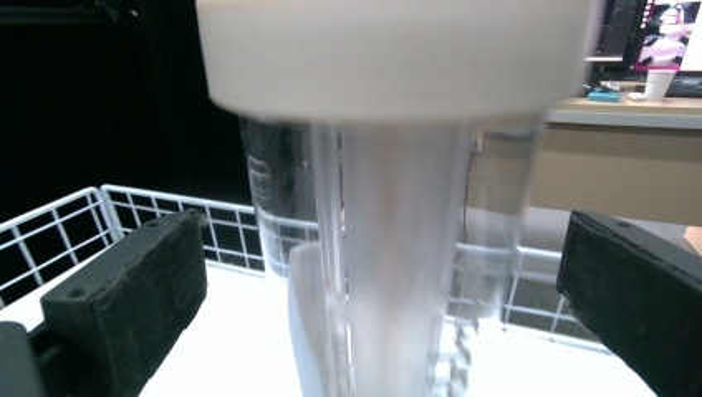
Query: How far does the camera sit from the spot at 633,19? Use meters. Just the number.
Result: 1.413
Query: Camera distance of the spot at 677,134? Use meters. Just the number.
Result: 1.182
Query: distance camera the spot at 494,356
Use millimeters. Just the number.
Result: 195
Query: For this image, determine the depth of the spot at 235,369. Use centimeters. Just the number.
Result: 18.9
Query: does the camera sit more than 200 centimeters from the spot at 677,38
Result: No
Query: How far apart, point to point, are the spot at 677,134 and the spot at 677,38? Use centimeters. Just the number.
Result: 49.4
